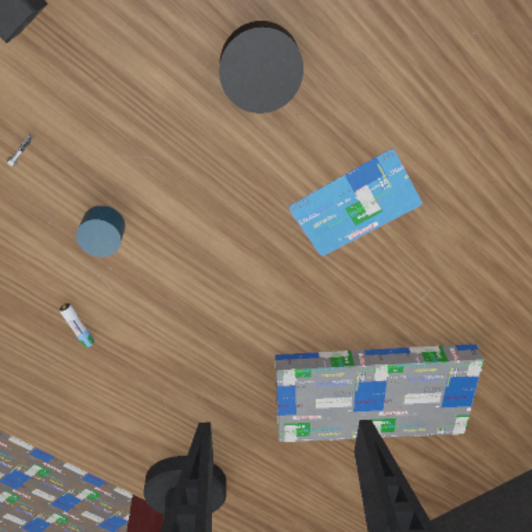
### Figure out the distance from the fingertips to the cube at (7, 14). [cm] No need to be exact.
29 centimetres

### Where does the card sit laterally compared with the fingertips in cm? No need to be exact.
8 centimetres to the right

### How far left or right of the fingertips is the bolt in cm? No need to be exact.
16 centimetres to the left

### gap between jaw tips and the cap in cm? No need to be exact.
26 centimetres

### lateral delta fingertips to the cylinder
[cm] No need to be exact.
11 centimetres to the left

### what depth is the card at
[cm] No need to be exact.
42 centimetres

